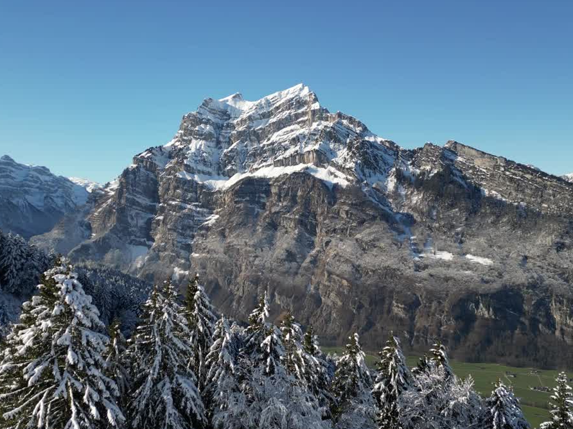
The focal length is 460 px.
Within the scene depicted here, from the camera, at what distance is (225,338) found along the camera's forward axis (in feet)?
90.0

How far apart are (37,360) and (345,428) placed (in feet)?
57.4

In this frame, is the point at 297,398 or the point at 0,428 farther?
the point at 297,398

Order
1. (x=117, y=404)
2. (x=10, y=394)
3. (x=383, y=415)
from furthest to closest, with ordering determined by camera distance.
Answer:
(x=383, y=415)
(x=117, y=404)
(x=10, y=394)

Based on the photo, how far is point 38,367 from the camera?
17.8 metres

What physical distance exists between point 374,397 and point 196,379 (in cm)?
1754

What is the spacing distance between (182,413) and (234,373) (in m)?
3.57

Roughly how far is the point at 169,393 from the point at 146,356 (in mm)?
2671

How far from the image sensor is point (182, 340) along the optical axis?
2634 cm

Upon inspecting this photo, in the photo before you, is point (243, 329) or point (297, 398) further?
point (243, 329)

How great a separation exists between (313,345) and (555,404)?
2340cm

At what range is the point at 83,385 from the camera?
60.7 ft

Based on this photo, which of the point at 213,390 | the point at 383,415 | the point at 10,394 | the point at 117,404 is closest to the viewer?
the point at 10,394

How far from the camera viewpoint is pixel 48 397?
18.2 m

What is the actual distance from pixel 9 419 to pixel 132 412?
6927 mm

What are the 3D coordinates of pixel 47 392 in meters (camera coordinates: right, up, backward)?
(-9.69, -7.25, -18.23)

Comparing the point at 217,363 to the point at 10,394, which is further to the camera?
the point at 217,363

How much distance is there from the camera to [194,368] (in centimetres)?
2964

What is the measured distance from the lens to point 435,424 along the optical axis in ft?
97.5

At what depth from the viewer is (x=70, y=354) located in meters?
17.8

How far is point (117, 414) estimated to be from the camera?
1853 cm

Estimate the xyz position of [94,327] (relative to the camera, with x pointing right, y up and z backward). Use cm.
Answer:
(-834, -492, -1958)

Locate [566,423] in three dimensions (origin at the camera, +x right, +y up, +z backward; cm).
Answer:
(2512, -1892, -4318)
